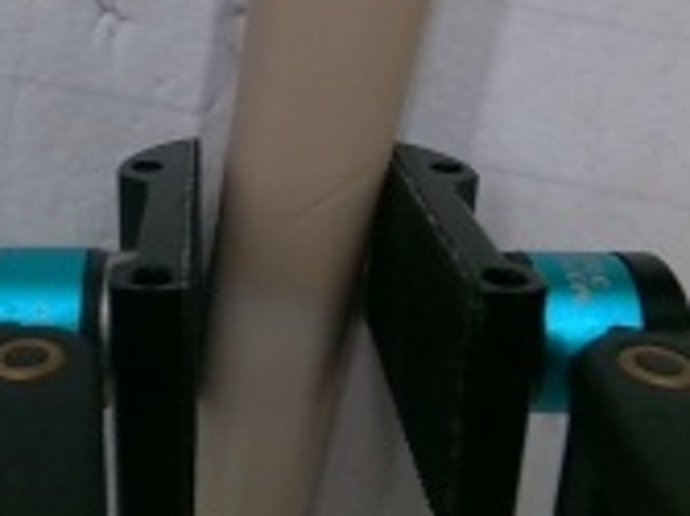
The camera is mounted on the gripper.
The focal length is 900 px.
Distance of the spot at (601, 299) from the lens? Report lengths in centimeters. 7.9 centimeters.
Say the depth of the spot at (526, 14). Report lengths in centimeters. 11.0 centimeters.
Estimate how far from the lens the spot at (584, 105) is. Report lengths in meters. 0.112 meters.
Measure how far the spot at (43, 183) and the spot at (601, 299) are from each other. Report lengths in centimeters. 6.3 centimeters.
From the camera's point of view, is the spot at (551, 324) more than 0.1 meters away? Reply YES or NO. NO.
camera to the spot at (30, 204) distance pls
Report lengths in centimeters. 10.3 centimeters.
